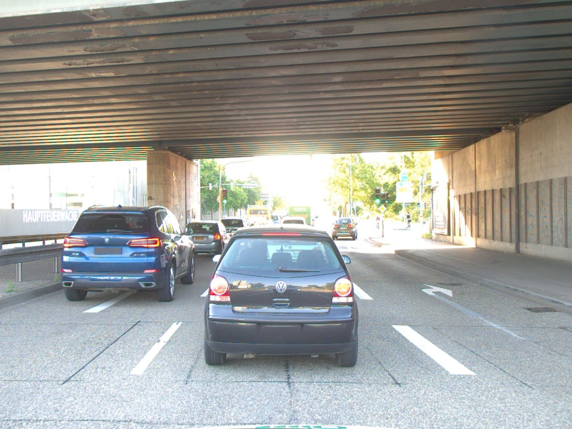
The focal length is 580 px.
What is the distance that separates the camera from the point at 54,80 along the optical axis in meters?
15.1

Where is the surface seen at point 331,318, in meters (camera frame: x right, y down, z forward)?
(0.44, 0.95, 5.52)

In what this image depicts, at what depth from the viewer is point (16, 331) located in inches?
304

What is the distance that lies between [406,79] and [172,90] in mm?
6610

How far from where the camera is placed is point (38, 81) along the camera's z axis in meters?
15.1

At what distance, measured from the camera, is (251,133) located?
84.4 feet

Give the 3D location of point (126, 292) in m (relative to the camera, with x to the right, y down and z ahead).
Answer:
(-2.75, 1.28, 9.90)

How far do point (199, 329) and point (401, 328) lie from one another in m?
2.89

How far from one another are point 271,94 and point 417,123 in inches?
343

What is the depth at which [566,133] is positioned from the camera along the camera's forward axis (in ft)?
57.3

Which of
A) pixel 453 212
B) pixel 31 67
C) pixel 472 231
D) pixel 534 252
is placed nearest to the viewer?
pixel 31 67

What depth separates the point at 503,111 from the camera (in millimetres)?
21258

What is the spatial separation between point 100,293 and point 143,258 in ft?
4.68

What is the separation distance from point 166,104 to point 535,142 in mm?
12486

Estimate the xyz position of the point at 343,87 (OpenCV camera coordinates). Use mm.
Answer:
(1658, -3507, 16714)

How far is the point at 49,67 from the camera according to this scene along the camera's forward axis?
13804 mm

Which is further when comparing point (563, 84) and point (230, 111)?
point (230, 111)

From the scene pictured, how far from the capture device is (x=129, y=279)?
9.64 metres

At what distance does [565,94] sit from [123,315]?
15.5 metres

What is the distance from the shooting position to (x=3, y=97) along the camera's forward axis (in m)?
17.2

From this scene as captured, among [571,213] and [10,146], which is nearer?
[571,213]

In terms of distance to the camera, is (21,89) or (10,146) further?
(10,146)

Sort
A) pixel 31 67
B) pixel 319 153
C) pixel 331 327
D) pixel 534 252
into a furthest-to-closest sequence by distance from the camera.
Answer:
pixel 319 153, pixel 534 252, pixel 31 67, pixel 331 327
